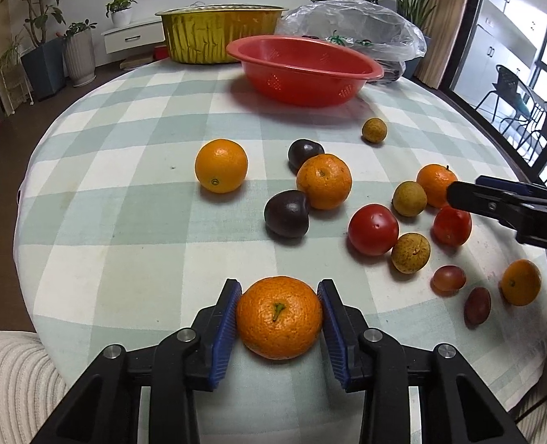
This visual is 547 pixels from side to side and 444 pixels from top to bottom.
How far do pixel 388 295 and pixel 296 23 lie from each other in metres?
0.446

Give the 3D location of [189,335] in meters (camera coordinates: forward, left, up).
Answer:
(0.076, 0.028, -0.038)

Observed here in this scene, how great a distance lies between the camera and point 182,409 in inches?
1.81

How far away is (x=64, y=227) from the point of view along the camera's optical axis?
0.143 metres

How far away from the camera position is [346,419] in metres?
0.091

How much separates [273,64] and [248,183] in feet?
0.405

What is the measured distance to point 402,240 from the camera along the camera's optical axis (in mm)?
139

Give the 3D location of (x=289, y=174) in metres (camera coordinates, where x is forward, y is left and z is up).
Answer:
(0.194, -0.012, 0.037)

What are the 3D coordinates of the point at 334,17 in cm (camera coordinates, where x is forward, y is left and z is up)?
(35.9, -11.5, 39.5)

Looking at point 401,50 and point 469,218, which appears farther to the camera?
point 401,50

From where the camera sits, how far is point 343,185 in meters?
0.156

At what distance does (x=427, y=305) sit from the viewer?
5.24 inches

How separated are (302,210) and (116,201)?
0.442ft

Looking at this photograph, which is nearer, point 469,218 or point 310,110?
point 469,218

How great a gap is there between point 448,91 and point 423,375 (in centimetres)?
305.6

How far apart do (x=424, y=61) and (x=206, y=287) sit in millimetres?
2948

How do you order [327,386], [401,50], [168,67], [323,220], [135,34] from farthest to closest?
[135,34] → [168,67] → [401,50] → [323,220] → [327,386]

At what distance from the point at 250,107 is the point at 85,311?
24.8 centimetres

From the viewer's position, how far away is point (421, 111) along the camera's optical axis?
326mm

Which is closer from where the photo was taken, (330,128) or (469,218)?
(469,218)

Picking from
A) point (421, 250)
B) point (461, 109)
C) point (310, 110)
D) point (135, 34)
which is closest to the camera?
point (421, 250)

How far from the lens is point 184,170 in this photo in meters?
0.187

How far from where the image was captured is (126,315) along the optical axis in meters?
0.114
